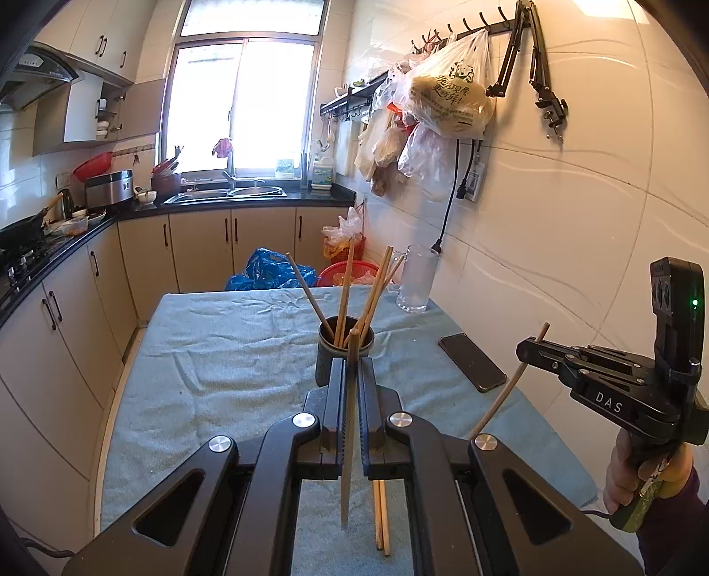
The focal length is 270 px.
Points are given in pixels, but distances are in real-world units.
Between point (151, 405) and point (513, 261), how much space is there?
2.644 ft

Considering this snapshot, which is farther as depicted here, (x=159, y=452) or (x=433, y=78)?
(x=433, y=78)

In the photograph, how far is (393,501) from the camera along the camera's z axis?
0.258 metres

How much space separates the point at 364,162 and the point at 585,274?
3.331 feet

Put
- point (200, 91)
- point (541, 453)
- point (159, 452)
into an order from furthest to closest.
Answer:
1. point (200, 91)
2. point (541, 453)
3. point (159, 452)

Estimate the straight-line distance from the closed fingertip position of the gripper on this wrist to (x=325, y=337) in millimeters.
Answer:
276

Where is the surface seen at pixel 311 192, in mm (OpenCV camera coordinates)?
(-263, -663, 1662)

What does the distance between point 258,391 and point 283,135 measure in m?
1.936

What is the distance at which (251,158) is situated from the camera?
173.4 centimetres

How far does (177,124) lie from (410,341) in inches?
83.43

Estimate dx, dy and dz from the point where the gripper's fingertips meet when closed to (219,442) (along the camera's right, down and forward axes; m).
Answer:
(-0.038, 0.008, -0.067)

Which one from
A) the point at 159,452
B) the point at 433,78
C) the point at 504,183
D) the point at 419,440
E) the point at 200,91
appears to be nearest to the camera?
the point at 419,440

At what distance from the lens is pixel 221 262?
1433 mm

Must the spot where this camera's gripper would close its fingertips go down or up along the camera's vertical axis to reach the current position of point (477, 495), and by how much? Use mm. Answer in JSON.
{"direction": "down", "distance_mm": 18}

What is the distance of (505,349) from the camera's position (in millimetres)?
628

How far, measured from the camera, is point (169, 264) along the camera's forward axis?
131.7cm

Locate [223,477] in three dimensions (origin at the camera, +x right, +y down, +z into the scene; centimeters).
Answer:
(-3.3, 4.6, 5.2)

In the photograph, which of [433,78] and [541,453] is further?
[433,78]

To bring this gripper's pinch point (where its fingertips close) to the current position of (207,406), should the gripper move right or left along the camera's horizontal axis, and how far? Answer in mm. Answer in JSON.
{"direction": "left", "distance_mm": 215}

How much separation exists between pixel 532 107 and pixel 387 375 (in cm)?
70.3

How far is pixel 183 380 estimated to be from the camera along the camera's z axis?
36.9cm

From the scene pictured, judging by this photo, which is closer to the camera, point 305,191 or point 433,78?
point 433,78

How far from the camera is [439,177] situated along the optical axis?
0.756 meters

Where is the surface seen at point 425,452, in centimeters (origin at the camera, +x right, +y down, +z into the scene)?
(2.0, 4.3, 6.5)

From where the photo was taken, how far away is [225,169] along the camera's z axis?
1.677 metres

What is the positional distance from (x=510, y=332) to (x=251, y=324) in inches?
24.48

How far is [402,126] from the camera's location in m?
0.819
